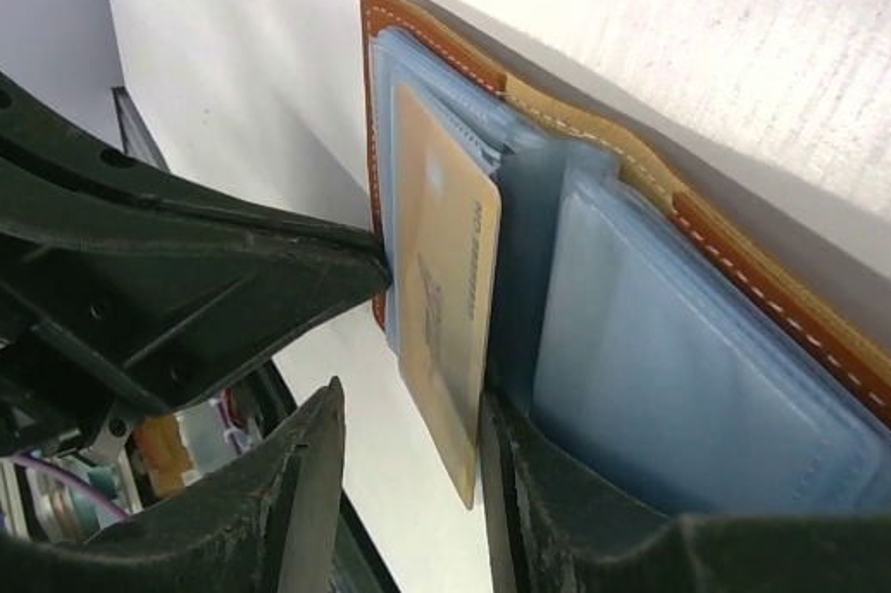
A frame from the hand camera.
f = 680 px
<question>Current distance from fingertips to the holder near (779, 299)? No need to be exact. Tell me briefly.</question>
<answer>Around 83 millimeters, I'd say.</answer>
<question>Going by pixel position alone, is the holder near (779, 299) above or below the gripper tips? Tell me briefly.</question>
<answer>In the shot, the holder near (779, 299) is above the gripper tips.</answer>
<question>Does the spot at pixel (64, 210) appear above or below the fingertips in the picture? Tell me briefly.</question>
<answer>The spot at pixel (64, 210) appears above the fingertips in the picture.</answer>
